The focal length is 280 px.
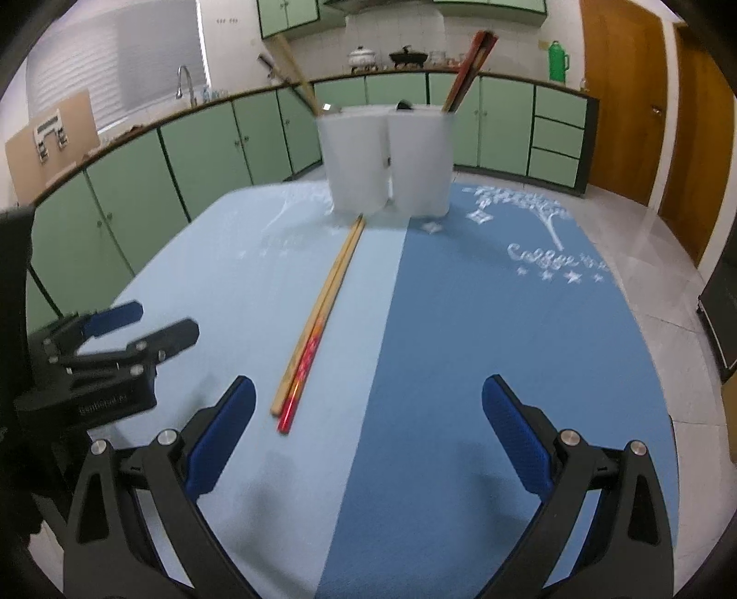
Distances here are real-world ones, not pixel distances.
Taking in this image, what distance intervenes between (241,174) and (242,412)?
69.52 inches

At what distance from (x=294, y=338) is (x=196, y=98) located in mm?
2276

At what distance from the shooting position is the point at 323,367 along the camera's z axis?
17.9 centimetres

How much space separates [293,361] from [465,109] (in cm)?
202.4

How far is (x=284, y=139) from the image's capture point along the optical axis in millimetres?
1729

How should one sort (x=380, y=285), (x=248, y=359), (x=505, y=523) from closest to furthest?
(x=505, y=523), (x=248, y=359), (x=380, y=285)

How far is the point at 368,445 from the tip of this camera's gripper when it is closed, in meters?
0.042

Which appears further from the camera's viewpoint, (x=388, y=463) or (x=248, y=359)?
(x=248, y=359)

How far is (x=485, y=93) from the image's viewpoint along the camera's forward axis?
4.513 ft

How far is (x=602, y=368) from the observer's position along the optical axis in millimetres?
147

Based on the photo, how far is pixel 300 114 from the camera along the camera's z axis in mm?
1791

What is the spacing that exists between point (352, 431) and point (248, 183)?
1.792 m

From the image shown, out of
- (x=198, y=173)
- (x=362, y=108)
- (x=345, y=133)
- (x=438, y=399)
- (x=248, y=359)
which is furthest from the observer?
(x=198, y=173)

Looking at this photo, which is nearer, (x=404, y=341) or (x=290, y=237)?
(x=404, y=341)

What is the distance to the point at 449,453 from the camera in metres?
0.130

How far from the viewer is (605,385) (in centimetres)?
13.7

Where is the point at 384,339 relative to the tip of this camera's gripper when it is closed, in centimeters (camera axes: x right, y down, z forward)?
(0.9, -1.0, 6.1)

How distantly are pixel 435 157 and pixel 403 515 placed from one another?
296mm

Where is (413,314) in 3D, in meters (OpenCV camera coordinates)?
(0.032, 0.009, 0.205)

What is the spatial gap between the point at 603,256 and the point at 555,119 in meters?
0.990

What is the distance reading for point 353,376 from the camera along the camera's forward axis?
172mm

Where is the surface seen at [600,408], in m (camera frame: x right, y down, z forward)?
(0.150, 0.069, 0.127)

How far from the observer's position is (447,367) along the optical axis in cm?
17.0

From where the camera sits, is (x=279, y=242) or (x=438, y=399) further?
(x=279, y=242)

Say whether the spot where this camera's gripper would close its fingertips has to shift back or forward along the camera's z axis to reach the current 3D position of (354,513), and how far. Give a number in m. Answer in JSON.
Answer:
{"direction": "back", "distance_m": 0.019}

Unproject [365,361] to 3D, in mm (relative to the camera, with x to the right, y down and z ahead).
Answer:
(-3, 39, 180)

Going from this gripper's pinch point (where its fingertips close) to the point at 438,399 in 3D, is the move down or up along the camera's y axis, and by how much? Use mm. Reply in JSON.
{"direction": "down", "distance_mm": 21}
